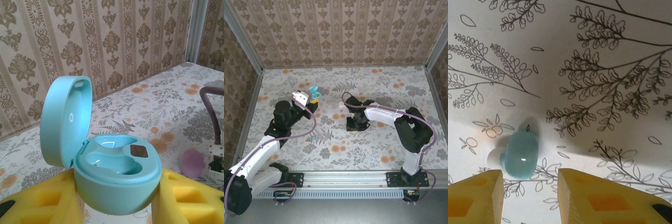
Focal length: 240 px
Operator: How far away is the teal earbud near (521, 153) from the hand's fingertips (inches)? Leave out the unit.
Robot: 0.4
